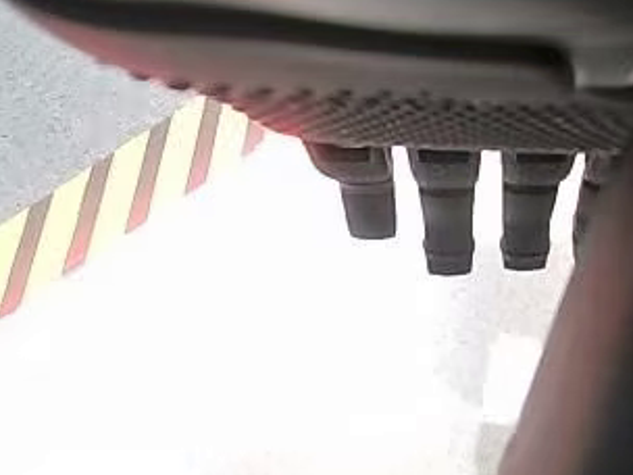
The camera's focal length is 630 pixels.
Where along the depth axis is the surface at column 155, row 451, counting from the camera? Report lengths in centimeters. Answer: about 51.7 centimeters
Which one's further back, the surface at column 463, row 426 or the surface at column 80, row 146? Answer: the surface at column 80, row 146
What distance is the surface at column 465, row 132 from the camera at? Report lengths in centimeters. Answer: about 8.8 centimeters
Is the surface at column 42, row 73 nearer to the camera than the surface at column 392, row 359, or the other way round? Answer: the surface at column 392, row 359
